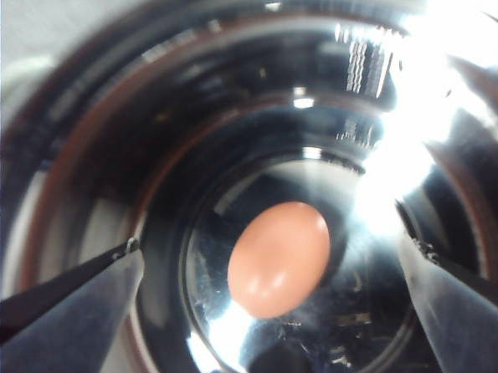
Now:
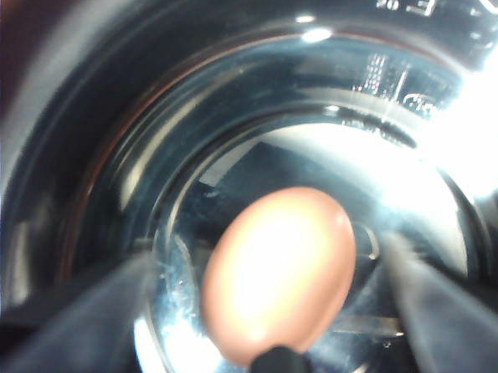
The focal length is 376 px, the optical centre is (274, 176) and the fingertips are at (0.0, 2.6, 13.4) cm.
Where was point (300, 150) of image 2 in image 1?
[291, 179]
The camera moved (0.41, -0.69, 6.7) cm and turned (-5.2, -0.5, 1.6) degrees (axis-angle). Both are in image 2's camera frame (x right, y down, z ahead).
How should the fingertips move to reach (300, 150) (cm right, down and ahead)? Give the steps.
Match in image 1: (291, 179)
Lens distortion: small
Corrected for the turn = (291, 179) rotated by (5.2, 0.5, -1.6) degrees = (294, 144)
Shift in x = 294 - 300 = -6 px, too small to triangulate
Depth ≈ 17.6 cm
Right of the camera = (x - centre x) × depth / focal length = (300 - 274) × 17.6 / 376 = 1.2 cm
Down from the camera = (y - centre y) × depth / focal length = (150 - 176) × 17.6 / 376 = -1.2 cm
Offset = (right, down, depth) - fingertips = (1.2, -1.2, 17.6) - (0.0, 2.6, 13.4) = (1.2, -3.8, 4.2) cm
Is that point where the fingertips would close? no
